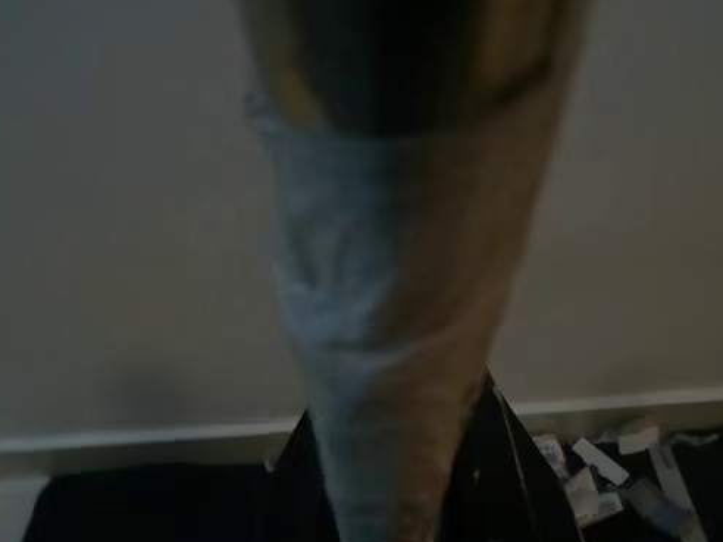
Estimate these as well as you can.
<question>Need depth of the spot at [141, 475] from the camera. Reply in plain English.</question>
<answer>Roughly 82.5cm from the viewpoint.</answer>
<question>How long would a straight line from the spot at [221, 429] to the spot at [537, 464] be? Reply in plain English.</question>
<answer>Looks like 75.9cm.</answer>
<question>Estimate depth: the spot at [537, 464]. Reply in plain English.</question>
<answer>It's about 7.5cm away.</answer>
